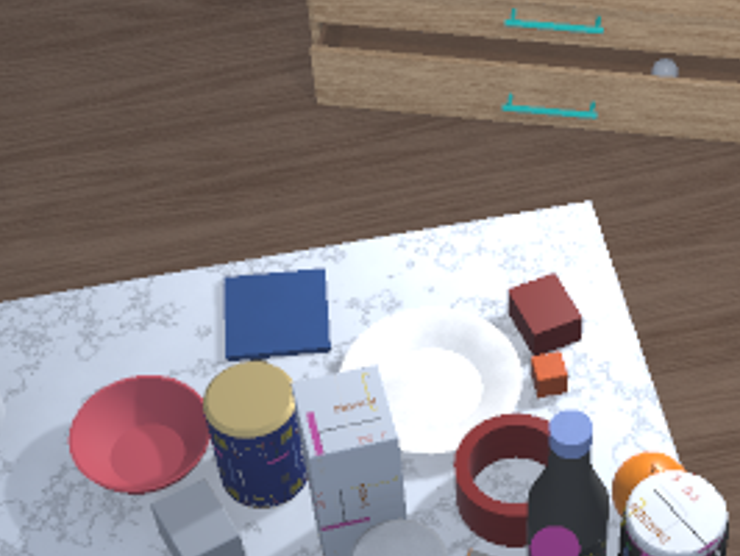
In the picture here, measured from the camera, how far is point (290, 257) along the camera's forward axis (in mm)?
1629

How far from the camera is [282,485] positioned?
1.431m

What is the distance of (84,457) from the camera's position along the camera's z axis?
57.99 inches

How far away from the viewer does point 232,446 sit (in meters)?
1.385

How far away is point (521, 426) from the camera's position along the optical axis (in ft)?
4.699

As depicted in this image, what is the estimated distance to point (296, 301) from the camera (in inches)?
62.38

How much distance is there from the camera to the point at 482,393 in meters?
1.508

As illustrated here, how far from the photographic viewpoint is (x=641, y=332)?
2.706 metres
